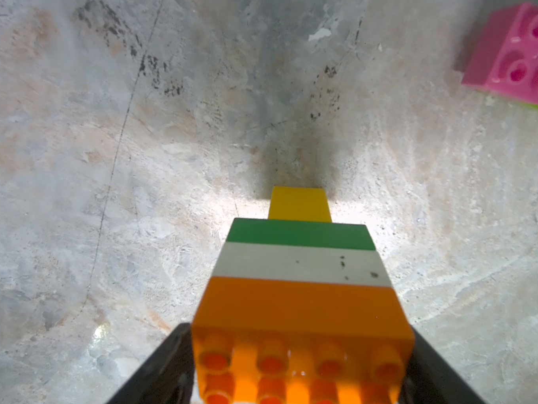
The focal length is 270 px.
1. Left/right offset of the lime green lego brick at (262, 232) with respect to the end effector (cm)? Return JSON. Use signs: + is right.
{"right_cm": -1.3}
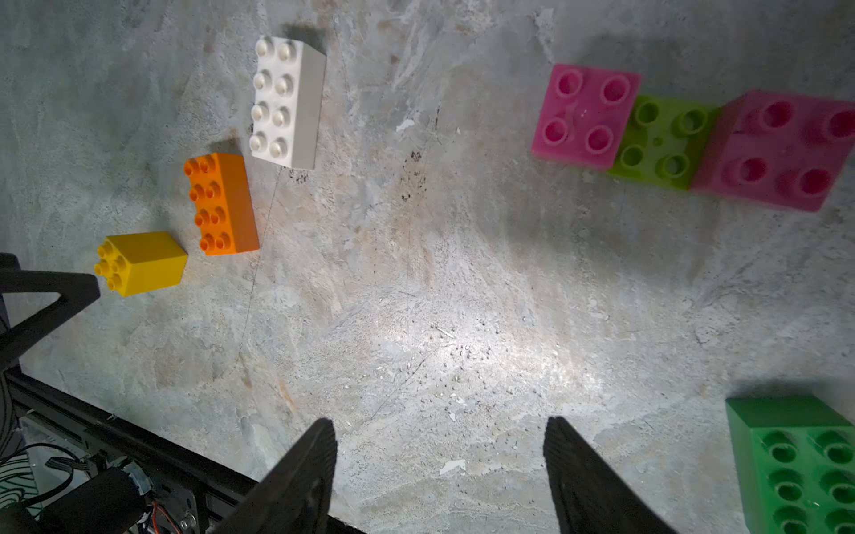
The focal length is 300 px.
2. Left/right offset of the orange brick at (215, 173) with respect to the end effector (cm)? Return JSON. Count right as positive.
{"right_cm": -14.9}
